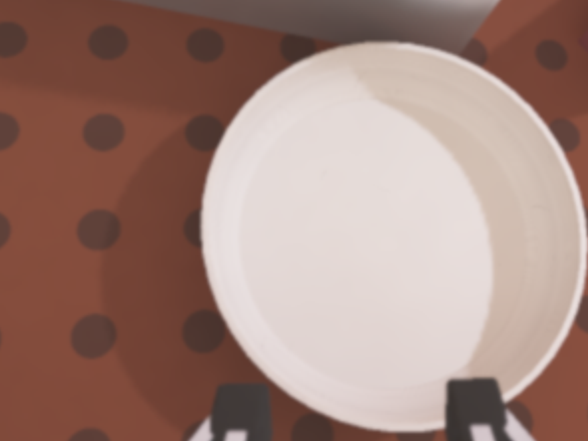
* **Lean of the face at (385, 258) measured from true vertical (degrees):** 90
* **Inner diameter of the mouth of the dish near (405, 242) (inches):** 4.6
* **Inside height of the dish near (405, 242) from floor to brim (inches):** 0.9
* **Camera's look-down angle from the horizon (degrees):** 76
